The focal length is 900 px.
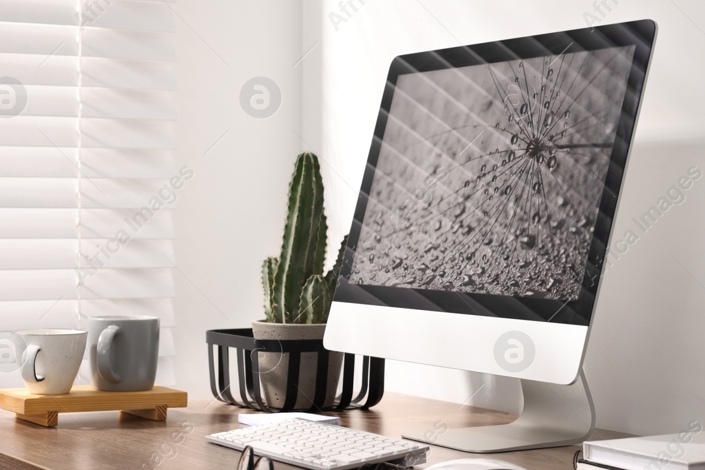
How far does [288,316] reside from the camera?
4.50 feet

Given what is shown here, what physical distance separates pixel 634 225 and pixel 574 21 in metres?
0.31

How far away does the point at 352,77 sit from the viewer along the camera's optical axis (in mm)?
1750

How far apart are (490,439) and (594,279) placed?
24cm

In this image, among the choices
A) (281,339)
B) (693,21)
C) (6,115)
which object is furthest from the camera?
(6,115)

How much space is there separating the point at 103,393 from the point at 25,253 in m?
0.52

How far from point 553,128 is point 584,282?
0.21 m

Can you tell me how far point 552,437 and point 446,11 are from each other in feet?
2.52

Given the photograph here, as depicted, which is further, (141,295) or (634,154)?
(141,295)

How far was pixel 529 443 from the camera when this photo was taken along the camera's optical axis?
1025 mm

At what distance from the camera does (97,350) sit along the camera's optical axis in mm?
1255

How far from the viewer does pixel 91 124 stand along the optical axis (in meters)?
1.70

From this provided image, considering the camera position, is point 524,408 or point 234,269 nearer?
point 524,408

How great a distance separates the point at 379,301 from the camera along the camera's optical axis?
47.5 inches

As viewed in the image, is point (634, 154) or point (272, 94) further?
point (272, 94)

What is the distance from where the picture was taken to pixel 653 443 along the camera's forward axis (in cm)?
88

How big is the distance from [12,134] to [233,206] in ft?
1.42

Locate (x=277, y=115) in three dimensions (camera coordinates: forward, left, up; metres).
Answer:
(1.90, 0.16, 0.25)

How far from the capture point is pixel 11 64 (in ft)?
5.40

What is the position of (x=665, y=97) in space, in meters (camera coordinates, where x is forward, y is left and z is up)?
(1.14, -0.40, 0.18)

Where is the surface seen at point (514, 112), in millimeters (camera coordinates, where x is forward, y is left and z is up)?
(1130, -204, 154)

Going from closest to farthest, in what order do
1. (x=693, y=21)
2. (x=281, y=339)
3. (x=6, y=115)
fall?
1. (x=693, y=21)
2. (x=281, y=339)
3. (x=6, y=115)

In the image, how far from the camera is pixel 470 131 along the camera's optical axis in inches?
46.6
